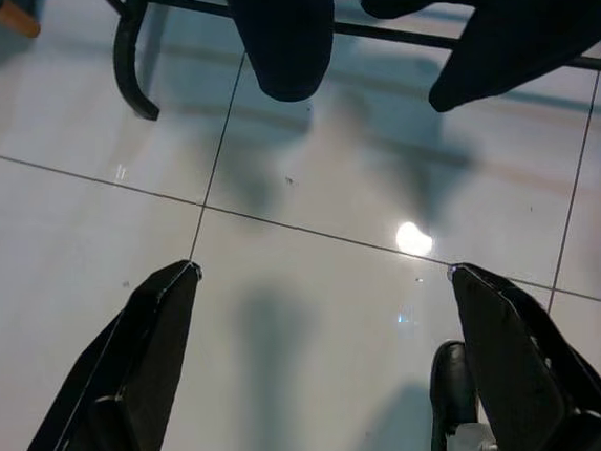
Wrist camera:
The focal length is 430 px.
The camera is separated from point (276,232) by 689 millimeters.
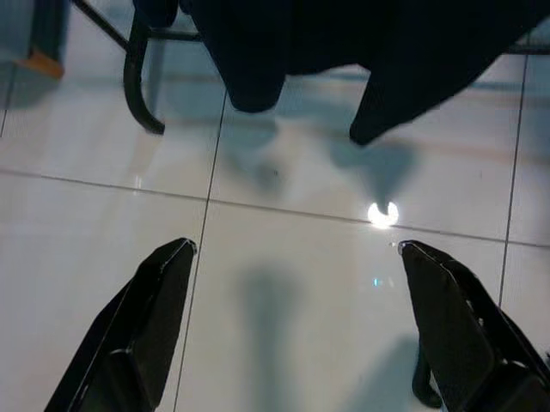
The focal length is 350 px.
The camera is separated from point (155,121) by 705 millimeters.
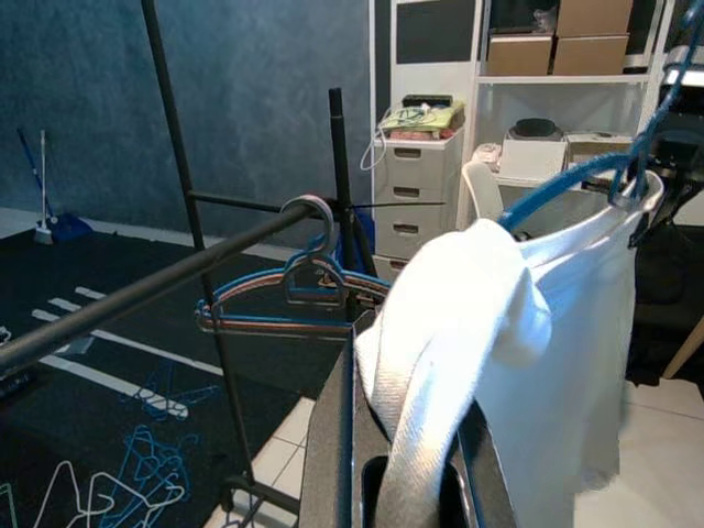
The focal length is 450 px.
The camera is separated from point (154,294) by 452 millimeters.
